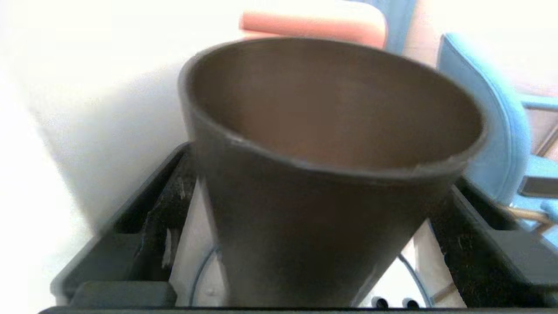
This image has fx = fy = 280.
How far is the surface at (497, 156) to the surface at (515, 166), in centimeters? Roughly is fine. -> about 4 centimeters
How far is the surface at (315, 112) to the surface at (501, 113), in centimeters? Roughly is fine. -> about 58 centimeters
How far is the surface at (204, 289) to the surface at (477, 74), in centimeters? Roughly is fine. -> about 71 centimeters
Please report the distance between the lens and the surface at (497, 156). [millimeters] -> about 568 millimeters
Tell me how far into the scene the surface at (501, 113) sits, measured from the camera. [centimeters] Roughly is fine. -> about 54 centimeters
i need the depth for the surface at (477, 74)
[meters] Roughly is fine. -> about 0.62 meters
